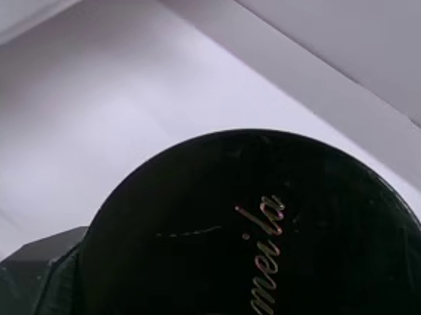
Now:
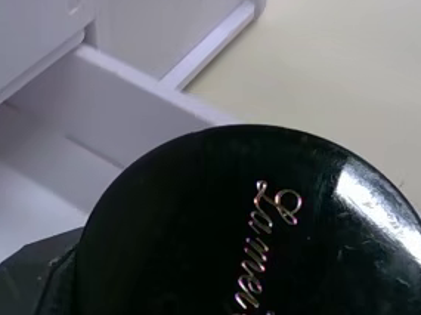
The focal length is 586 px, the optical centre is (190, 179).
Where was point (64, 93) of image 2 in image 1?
out of view
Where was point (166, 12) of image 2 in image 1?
out of view
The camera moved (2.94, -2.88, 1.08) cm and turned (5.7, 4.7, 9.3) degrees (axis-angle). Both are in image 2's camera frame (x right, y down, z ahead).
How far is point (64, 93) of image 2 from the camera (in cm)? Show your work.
Match in image 1: out of view, so can't triangulate
Depth by eye ≈ 17.8 cm
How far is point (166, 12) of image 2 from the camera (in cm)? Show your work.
Match in image 1: out of view, so can't triangulate
Depth by eye ≈ 20.8 cm
